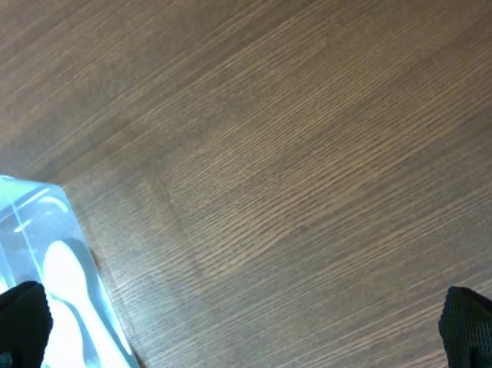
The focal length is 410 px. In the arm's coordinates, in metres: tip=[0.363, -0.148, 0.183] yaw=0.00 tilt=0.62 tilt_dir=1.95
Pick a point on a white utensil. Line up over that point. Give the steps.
White utensil: pixel (64, 280)
Where the gripper would land: (318, 245)
Offset right in the image ≈ -0.203 m
Offset up in the image ≈ -0.032 m
Image right, in the arm's axes = (cos(yaw), sin(yaw)) = (cos(0.00), sin(0.00)) = (1.000, 0.000)
Image up, in the arm's axes = (-sin(yaw), cos(yaw)) = (0.000, 1.000)
Move = offset right · image right + offset up · image up = -0.203 · (1.000, 0.000) + (-0.032) · (0.000, 1.000) = (-0.203, -0.032) m
New position = tip + move = (0.363, -0.148) + (-0.203, -0.032) = (0.160, -0.180) m
Distance to move = √((-0.203)² + (-0.032)²) = 0.206 m
Lined up to begin with (within 0.02 m)? 0.206 ≥ 0.02, so no
